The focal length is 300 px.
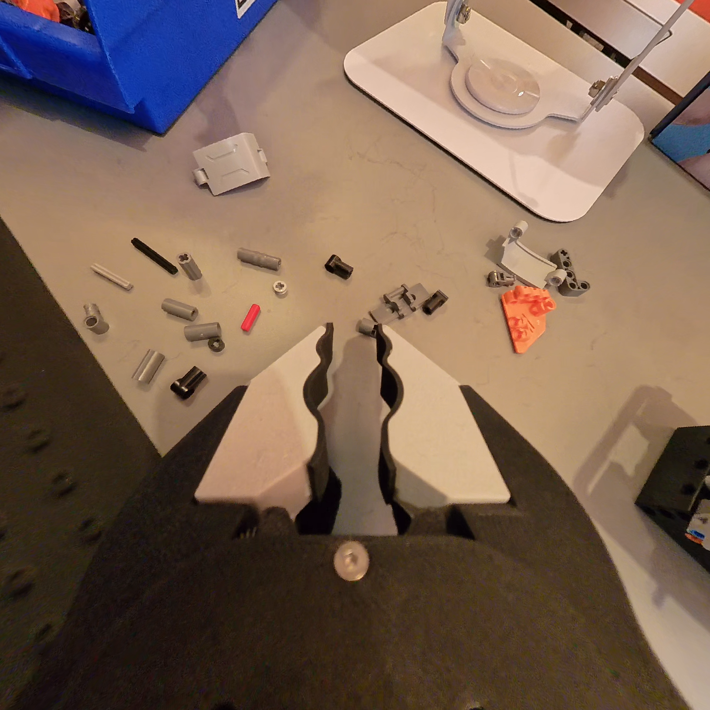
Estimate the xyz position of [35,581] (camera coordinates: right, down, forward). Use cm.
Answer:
(-11.2, 7.9, 10.4)

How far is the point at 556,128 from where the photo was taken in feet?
0.795

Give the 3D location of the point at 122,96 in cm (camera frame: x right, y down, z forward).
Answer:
(-12.6, -14.0, 16.2)

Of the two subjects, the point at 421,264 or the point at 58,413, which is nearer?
the point at 58,413

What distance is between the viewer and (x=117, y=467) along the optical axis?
0.123 m

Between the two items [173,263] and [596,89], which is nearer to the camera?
[173,263]

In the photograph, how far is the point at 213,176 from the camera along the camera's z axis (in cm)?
18.2

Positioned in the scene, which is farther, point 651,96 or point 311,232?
point 651,96

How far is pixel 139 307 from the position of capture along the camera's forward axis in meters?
0.161

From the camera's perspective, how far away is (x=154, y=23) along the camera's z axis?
0.528ft

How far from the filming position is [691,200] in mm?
237

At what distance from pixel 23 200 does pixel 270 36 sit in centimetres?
22.4

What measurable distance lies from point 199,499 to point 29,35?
242 mm

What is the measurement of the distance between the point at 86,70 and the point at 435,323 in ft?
0.747

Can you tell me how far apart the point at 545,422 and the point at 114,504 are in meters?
0.207

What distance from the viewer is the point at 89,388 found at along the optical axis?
0.135 m

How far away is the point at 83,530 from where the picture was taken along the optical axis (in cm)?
11.1

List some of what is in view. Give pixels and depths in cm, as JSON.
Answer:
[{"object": "small dark grey connector", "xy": [365, 327], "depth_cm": 16.7}, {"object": "black connector", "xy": [434, 301], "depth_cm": 17.4}, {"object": "white plate", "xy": [499, 153], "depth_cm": 22.6}, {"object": "round disc", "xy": [501, 86], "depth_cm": 23.7}, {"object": "curved light grey panel", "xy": [528, 259], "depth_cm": 19.8}, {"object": "blue bin", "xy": [153, 69], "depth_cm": 17.2}]
